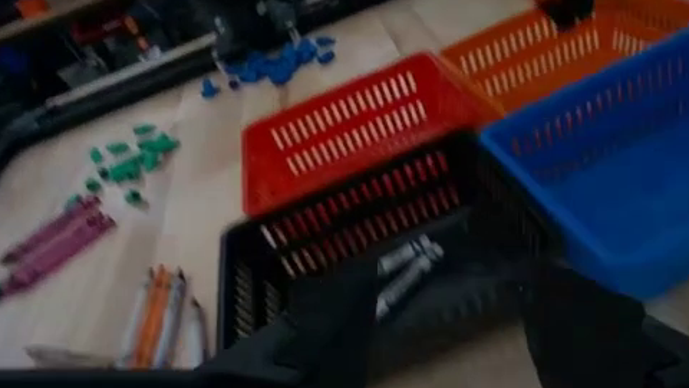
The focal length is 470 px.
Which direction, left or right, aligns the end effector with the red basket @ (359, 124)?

Left.

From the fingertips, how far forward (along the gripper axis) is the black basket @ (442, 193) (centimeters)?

Approx. 17.4 cm.

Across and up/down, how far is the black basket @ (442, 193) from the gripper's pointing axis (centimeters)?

0.6 cm to the right, 4.0 cm down.

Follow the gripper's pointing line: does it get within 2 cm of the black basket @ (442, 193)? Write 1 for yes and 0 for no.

0

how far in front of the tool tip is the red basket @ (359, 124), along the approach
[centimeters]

Approx. 26.9 cm.

